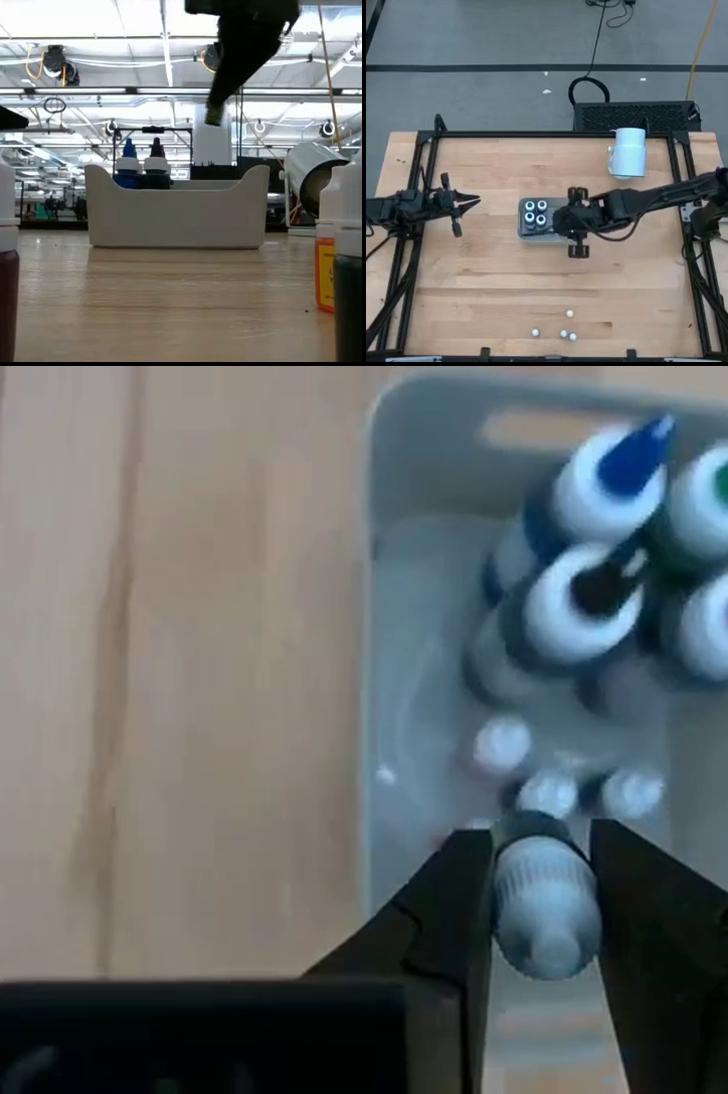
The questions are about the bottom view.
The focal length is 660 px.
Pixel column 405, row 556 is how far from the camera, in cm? 26.2cm
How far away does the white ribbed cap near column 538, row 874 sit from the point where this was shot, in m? 0.087m
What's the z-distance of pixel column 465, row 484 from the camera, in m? 0.243m
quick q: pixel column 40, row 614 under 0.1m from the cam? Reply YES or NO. NO
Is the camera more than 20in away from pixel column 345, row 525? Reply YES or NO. NO
